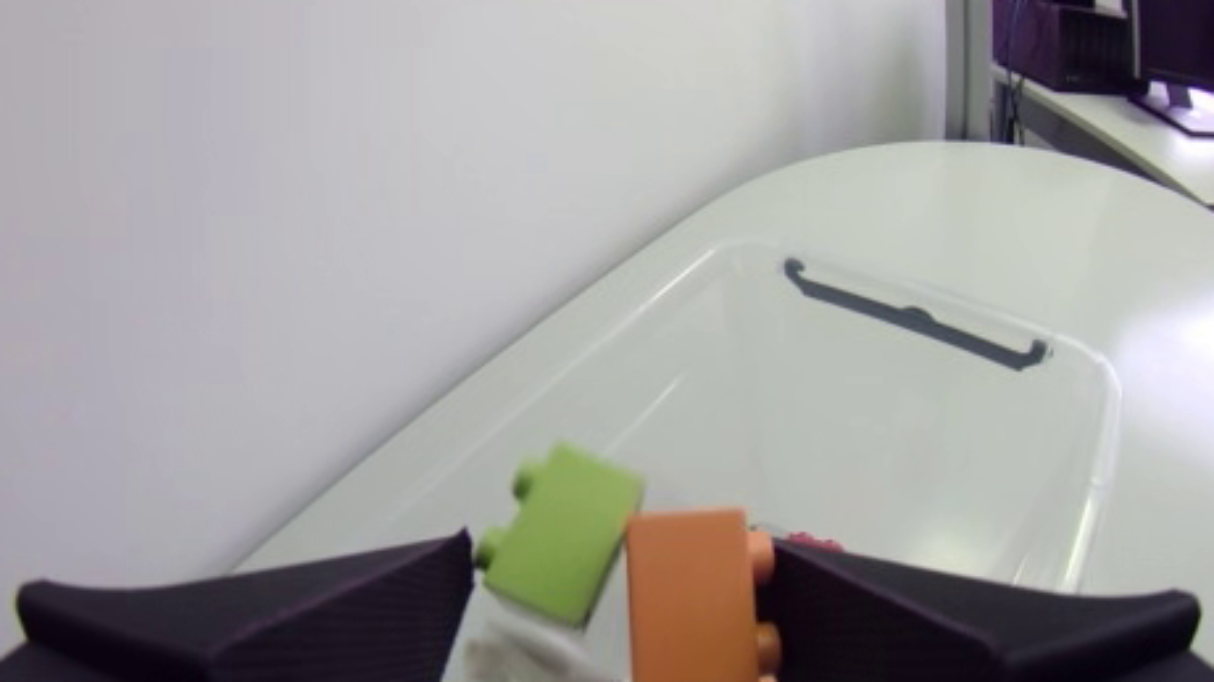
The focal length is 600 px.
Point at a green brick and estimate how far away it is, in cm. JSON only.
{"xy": [562, 533], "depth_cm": 9.8}
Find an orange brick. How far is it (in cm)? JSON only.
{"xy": [693, 604], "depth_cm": 8.8}
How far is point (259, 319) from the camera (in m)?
0.38
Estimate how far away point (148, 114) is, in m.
0.27
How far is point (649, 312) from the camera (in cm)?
23.9
